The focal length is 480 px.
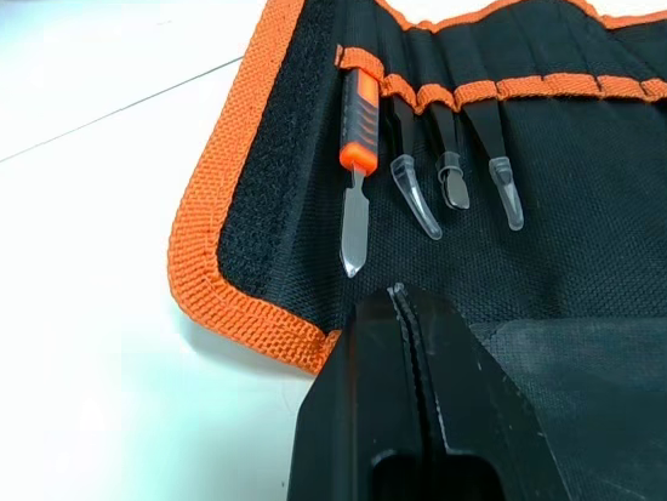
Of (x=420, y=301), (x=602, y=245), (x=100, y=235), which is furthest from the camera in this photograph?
(x=100, y=235)

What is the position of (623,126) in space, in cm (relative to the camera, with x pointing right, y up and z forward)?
(8.3, 3.5, 13.2)

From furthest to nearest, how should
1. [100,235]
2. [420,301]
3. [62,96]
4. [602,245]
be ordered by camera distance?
[62,96] > [100,235] > [602,245] > [420,301]

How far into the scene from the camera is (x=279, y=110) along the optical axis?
120 mm

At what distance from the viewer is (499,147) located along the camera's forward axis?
12.7 cm

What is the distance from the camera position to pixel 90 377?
0.102m

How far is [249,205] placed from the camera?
0.342 ft

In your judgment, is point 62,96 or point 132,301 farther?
point 62,96

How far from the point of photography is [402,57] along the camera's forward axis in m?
0.157

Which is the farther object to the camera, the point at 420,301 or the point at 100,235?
the point at 100,235

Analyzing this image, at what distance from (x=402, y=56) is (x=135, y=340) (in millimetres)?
118

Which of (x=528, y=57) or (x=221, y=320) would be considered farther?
(x=528, y=57)

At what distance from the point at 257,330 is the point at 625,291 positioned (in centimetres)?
7.7

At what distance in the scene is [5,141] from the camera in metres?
0.170

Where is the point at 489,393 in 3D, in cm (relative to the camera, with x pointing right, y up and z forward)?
(2.1, -1.9, 6.4)

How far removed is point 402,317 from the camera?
0.081 m

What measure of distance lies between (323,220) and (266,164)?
0.060ft

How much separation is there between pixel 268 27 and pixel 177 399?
4.01 inches

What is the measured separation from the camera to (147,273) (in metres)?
0.118

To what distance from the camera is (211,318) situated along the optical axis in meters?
0.093

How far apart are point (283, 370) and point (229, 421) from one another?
14mm

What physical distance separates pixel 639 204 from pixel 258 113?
95 millimetres

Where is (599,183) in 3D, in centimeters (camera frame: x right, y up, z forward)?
(6.7, 1.7, 11.7)
